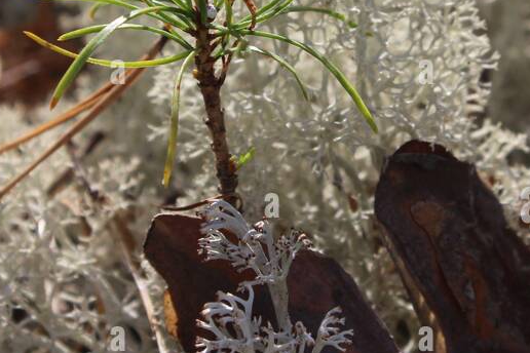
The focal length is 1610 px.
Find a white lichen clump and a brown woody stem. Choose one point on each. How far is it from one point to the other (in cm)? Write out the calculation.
White lichen clump: pixel (237, 319), depth ≈ 18.6 cm
Brown woody stem: pixel (215, 114), depth ≈ 19.0 cm
Offset in the image plane ≈ 2.4 cm
Depth offset = 19.0 − 18.6 = 0.4 cm
Straight-line distance = √(offset in the image plane² + depth offset²) = √(2.4² + 0.4²) = 2.4 cm
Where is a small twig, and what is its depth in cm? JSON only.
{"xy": [54, 146], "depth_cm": 21.6}
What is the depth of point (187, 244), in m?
0.20
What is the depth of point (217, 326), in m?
0.19
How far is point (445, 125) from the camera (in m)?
0.21
